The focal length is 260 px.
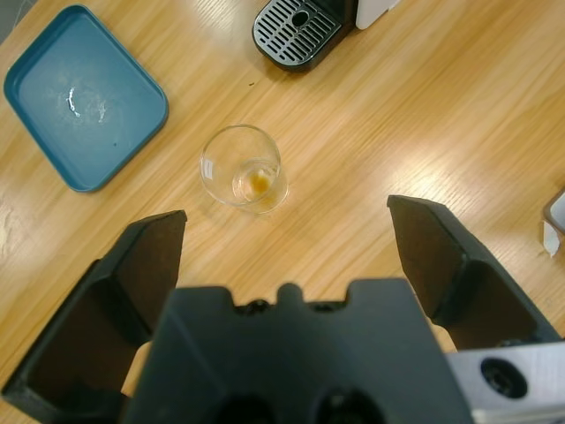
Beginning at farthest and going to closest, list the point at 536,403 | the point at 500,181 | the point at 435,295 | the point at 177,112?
the point at 177,112 → the point at 500,181 → the point at 435,295 → the point at 536,403

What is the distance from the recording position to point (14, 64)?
34.5cm

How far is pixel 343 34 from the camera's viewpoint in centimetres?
29.5

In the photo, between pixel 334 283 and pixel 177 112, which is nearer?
pixel 334 283

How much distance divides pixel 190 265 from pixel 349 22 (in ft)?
1.071

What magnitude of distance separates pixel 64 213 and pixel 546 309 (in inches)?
22.49

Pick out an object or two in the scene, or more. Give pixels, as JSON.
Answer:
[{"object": "clear glass", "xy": [243, 169]}]

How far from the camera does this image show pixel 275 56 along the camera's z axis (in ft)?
0.935

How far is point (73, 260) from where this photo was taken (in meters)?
0.335

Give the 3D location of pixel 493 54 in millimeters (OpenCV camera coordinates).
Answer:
(224, -192, 280)

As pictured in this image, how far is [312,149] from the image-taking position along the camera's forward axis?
30.2 centimetres

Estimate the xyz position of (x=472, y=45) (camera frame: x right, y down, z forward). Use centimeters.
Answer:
(20.4, -20.3, 28.3)

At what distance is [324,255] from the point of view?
29.5 centimetres

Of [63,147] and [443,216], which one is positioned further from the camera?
[63,147]

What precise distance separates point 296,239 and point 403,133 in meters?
0.167

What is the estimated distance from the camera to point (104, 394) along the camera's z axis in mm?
58

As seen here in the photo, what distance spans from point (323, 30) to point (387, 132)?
12.9 centimetres

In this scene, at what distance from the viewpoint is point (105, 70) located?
0.340 meters
